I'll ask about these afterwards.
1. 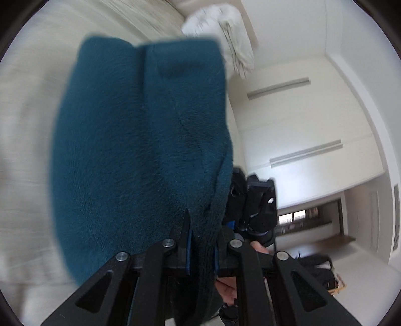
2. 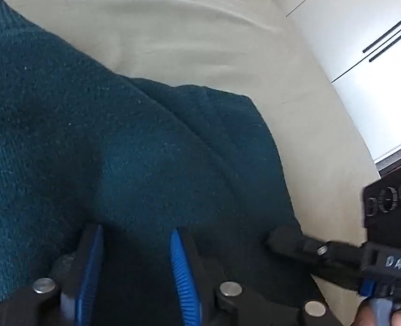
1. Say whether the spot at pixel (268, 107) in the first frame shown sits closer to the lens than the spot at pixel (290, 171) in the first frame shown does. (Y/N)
N
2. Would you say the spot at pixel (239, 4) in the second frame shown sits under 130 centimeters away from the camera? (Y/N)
Y
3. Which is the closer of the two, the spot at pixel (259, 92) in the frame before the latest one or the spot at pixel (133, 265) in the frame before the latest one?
The spot at pixel (133, 265) in the frame before the latest one is nearer the lens.
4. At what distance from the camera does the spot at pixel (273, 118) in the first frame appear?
Approximately 177 centimeters.
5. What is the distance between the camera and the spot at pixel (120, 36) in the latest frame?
The camera is 26 centimeters from the spot at pixel (120, 36) in the latest frame.
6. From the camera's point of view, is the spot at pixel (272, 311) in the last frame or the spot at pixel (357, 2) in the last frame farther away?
My answer is the spot at pixel (357, 2) in the last frame.
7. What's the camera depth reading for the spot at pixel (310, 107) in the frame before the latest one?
The camera is 153 centimeters from the spot at pixel (310, 107) in the frame before the latest one.
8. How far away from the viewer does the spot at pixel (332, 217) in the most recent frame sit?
43 centimeters or so.
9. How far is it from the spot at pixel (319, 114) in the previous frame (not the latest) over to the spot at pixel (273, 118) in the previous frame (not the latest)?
Best guess: 68 centimeters.
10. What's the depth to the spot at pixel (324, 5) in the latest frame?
I'd estimate 152 centimeters.
